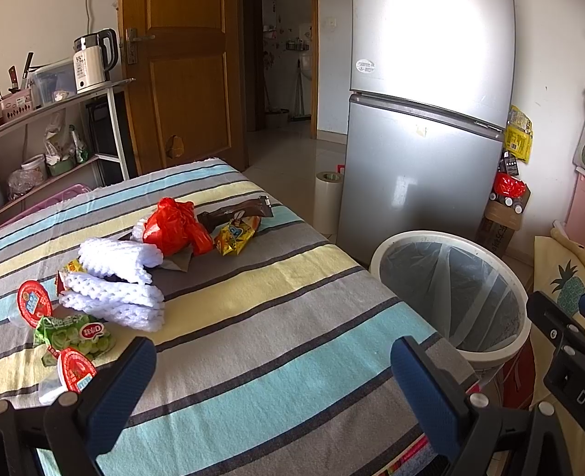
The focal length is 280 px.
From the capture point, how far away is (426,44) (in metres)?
0.570

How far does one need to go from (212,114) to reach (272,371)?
5.169ft

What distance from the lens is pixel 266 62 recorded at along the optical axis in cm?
291.6

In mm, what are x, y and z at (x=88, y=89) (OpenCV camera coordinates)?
(-735, -570, 735)

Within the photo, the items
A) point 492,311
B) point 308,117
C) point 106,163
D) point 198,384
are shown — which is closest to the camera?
point 198,384

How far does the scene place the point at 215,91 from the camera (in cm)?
141.4

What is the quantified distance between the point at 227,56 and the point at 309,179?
932 mm

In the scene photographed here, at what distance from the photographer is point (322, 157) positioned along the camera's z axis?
2200mm

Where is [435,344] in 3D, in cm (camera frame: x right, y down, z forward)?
(11.6, 8.2, 19.5)

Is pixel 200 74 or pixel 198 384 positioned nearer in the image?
pixel 198 384

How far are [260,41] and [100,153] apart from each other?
7.755 ft

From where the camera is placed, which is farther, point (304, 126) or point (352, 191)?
point (304, 126)

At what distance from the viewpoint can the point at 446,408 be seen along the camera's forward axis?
0.061 m

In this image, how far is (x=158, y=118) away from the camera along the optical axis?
1.176 m

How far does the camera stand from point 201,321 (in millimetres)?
212

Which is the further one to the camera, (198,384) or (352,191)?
(352,191)

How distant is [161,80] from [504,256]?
190.0cm

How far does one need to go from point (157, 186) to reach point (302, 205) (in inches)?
42.94

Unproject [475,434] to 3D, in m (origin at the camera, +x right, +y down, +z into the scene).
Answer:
(0.048, 0.048, 0.047)

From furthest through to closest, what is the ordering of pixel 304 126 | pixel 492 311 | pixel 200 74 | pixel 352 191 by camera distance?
pixel 304 126, pixel 200 74, pixel 352 191, pixel 492 311

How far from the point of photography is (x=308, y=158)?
2.172 m

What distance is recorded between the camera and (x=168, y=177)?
0.468 metres

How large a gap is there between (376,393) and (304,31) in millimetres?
4126
